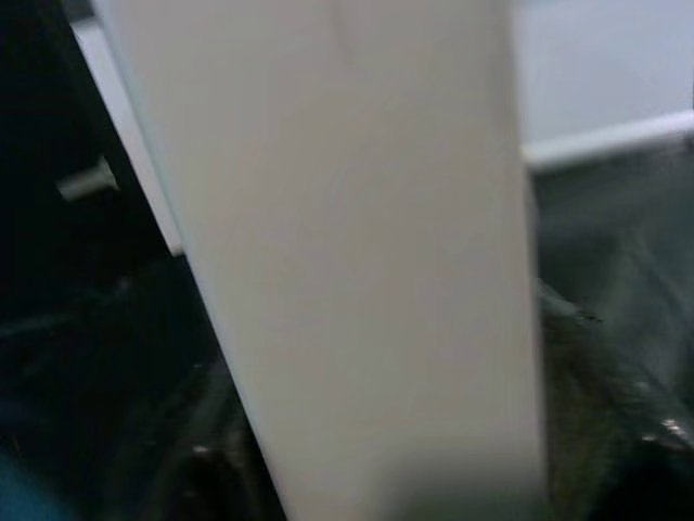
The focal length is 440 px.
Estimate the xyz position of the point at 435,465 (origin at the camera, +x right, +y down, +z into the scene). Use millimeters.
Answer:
(12, 29, 61)

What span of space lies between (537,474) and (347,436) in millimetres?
28

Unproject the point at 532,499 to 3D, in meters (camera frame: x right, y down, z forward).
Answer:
(0.026, 0.035, 0.063)

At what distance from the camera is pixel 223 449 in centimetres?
5.6

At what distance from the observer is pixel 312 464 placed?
0.061 metres

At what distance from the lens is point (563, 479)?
0.061m

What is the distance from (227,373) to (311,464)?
1.8 centimetres

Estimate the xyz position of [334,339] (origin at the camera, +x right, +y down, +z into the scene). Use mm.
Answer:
(-2, 10, 57)

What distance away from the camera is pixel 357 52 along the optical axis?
0.172ft

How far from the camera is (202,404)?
0.060m

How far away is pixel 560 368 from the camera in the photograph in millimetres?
62

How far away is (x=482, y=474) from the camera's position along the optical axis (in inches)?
2.44

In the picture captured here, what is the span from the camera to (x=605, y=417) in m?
0.058

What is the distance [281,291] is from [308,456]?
0.024 m

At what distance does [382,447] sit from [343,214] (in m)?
0.032

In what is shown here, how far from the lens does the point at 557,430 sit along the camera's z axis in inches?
2.39

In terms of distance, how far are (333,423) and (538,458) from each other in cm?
2.9

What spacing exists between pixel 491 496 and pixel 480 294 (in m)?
0.031
